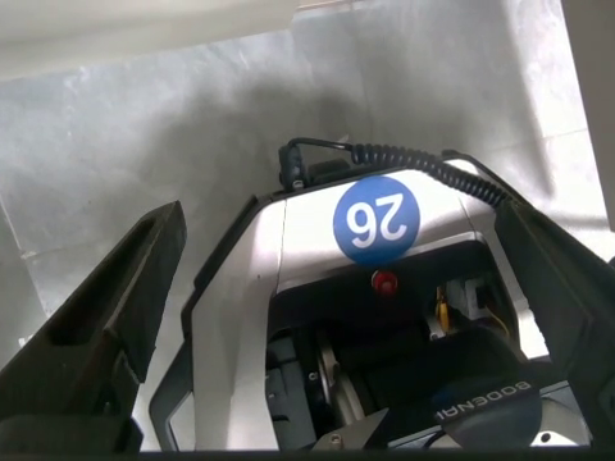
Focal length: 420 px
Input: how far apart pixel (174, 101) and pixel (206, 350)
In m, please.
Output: 0.355 metres
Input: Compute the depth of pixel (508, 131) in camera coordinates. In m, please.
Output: 0.727 metres
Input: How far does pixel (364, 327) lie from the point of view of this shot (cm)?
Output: 49.4 centimetres
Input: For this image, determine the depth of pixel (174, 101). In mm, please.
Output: 598 millimetres
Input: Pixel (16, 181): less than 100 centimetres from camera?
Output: yes
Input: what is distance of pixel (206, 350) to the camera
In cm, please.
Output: 45.5 centimetres
